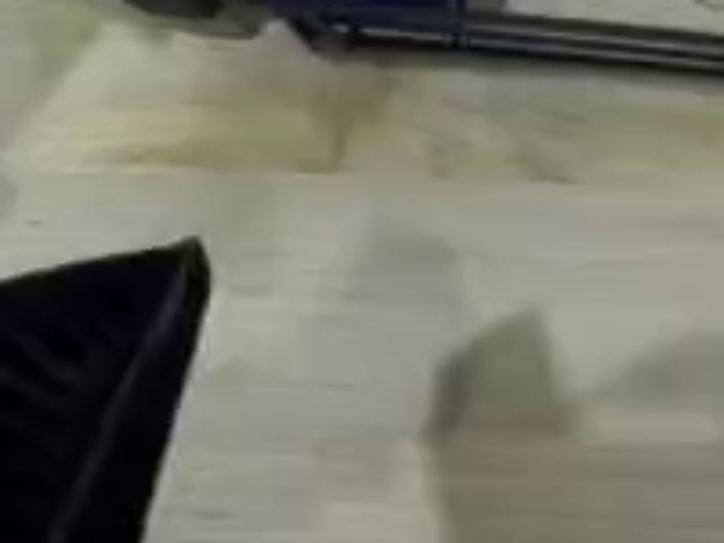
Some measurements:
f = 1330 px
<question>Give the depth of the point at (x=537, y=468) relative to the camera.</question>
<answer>Estimated at 46.7 cm.</answer>
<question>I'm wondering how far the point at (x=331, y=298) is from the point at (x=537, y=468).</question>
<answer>About 9.5 cm, straight-line.</answer>
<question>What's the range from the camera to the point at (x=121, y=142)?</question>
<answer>Its depth is about 50.4 cm.</answer>
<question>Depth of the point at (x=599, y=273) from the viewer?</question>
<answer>Approximately 47.3 cm.</answer>
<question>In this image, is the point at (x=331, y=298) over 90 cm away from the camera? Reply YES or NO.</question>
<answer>NO</answer>
